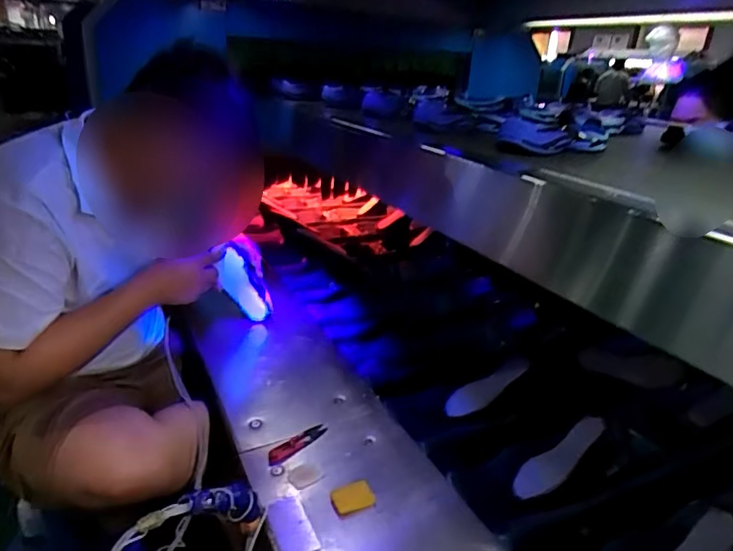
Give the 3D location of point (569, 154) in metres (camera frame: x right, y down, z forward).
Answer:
(0.271, -0.161, 0.700)

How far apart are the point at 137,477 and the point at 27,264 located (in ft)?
1.100

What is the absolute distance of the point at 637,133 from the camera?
1.017 m

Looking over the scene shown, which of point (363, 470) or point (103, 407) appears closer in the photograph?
point (363, 470)

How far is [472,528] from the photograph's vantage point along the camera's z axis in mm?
638

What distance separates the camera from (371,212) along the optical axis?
206.5 centimetres

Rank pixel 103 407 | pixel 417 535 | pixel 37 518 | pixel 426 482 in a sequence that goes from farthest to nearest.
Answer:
pixel 37 518 → pixel 103 407 → pixel 426 482 → pixel 417 535

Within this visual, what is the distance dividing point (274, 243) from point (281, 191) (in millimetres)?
648

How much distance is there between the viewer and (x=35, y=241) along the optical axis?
753mm

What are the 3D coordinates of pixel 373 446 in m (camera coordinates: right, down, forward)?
(0.010, 0.251, 0.767)

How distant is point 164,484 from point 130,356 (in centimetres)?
33.5

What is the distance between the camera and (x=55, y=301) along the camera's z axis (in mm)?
796

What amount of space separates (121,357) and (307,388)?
0.358 metres

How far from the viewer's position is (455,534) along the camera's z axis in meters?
0.631

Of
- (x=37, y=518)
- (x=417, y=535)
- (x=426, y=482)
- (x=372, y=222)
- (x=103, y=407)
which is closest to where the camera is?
(x=417, y=535)

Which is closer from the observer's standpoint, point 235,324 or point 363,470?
point 363,470

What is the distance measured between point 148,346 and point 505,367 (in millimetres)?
685

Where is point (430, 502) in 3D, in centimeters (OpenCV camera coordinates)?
(8.2, 29.2, 67.4)

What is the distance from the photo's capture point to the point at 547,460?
2.565 feet

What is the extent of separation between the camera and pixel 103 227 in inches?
34.76

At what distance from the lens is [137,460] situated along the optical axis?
0.733 meters

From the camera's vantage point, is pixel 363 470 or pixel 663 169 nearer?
pixel 363 470

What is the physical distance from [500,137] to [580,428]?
1.523ft
